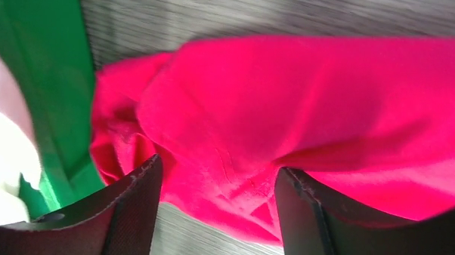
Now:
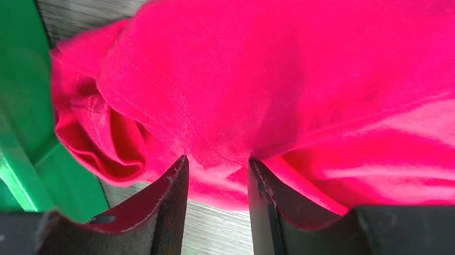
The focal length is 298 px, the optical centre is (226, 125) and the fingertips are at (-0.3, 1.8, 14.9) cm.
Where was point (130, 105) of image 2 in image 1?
[163, 134]
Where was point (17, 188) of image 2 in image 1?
[51, 200]
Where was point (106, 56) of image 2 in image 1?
[144, 89]
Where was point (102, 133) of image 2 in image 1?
[129, 158]
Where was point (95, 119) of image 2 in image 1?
[126, 144]
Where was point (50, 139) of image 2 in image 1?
[84, 157]
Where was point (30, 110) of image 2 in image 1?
[71, 131]
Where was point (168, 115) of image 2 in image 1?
[198, 146]
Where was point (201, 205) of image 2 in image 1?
[218, 231]
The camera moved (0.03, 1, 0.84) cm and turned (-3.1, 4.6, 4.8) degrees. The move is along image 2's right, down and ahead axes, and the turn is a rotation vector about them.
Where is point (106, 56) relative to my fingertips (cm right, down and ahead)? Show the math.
Match in image 1: (144, 89)
Lens distortion: small
Without the rotation = (144, 89) rotated by (3.1, -4.6, -4.8) degrees = (113, 80)
Disparity in y = 80 - 56 = 24 px
Pixels from centre = 80 - 125 = -45 px
Depth = (focal length * move down - pixels from centre * move ahead) / disparity = (298 * 1 - (-45) * 0.84) / 24 = (298 - (-37.8)) / 24 = 335.8 / 24 = 14.0 cm
Right of the camera = (x - centre x) * depth / focal length = (106 - 226) * 14.0 / 298 = -5.6 cm
Down from the camera = (y - centre y) * depth / focal length = (56 - 125) * 14.0 / 298 = -3.2 cm
From the fingertips = (right, down, depth) - fingertips = (-5.6, -3.2, 14.0) - (-0.3, 1.8, 14.9) = (-5.3, -5.0, -0.9) cm
Between the fingers? no
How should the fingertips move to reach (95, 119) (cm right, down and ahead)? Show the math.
Match in image 1: (126, 144)
Lens distortion: small
Without the rotation = (126, 144) rotated by (3.1, -4.6, -4.8) degrees = (100, 138)
Disparity in y = 138 - 119 = 19 px
Pixels from centre = 138 - 125 = 13 px
Depth = (focal length * move down - pixels from centre * move ahead) / disparity = (298 * 1 - 13 * 0.84) / 19 = (298 - 10.92) / 19 = 287.08 / 19 = 15.1 cm
Right of the camera = (x - centre x) * depth / focal length = (95 - 226) * 15.1 / 298 = -6.6 cm
Down from the camera = (y - centre y) * depth / focal length = (119 - 125) * 15.1 / 298 = -0.3 cm
From the fingertips = (right, down, depth) - fingertips = (-6.6, -0.3, 15.1) - (-0.3, 1.8, 14.9) = (-6.3, -2.1, 0.2) cm
Between the fingers? no
